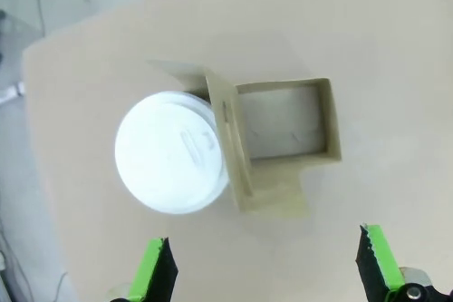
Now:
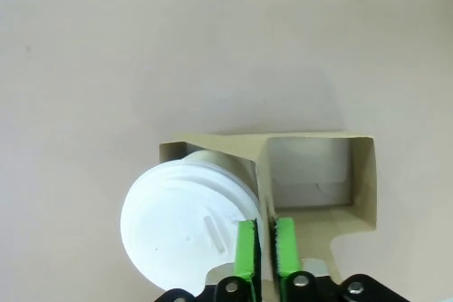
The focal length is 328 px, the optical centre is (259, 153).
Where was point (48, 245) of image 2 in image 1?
[266, 299]
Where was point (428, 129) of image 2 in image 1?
out of view
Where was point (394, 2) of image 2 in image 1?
out of view
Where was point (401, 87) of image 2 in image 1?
out of view
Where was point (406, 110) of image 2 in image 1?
out of view
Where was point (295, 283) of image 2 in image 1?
on the gripper
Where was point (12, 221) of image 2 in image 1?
[218, 283]
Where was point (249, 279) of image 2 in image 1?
on the gripper
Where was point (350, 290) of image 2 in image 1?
on the gripper
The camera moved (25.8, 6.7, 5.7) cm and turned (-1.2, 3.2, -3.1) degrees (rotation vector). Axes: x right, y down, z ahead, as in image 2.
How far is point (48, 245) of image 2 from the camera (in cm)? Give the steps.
In image 1: (266, 299)
Lens distortion: too large to triangulate
Depth by eye: about 36.3 cm
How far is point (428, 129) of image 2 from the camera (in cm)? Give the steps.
In image 1: out of view, so can't triangulate
Depth by eye: about 35.2 cm
